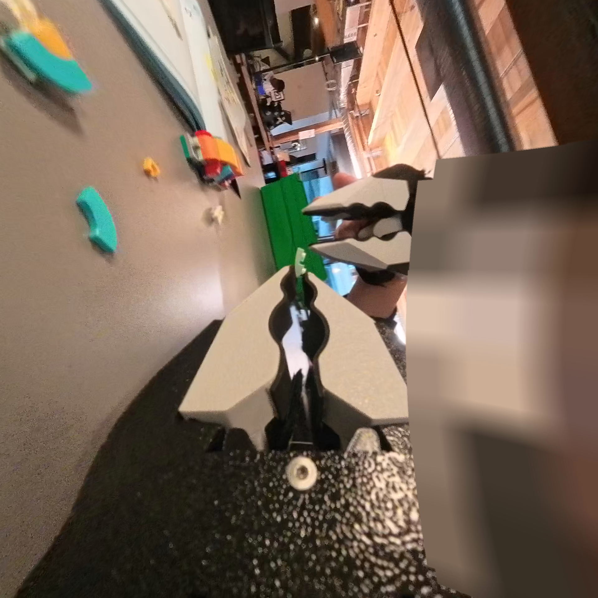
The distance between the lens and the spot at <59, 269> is 0.070 m.
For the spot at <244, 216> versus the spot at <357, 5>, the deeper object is the spot at <357, 5>.
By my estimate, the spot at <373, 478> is 0.049 m from the camera.
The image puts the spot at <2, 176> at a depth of 0.062 m.
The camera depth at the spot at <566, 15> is 1.785 m.
